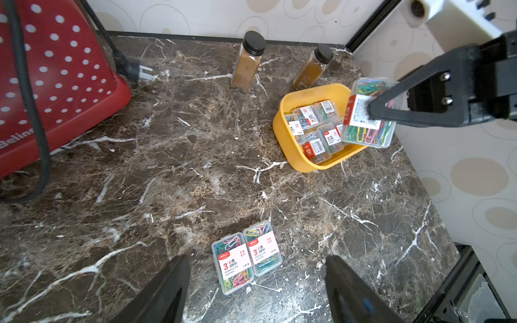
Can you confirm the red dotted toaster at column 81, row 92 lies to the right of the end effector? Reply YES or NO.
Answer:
NO
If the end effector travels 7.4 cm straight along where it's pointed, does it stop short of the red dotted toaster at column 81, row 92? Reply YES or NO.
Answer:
YES
